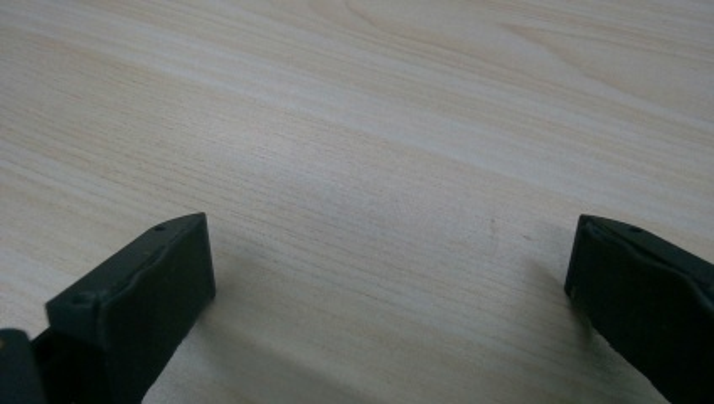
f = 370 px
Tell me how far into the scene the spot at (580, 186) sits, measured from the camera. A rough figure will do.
11 cm
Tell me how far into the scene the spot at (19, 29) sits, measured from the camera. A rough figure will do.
15 cm
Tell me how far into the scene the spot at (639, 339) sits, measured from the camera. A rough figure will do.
7 cm
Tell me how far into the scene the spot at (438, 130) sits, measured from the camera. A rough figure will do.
12 cm
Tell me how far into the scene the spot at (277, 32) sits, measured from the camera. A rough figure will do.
14 cm
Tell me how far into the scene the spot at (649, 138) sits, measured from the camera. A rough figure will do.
12 cm
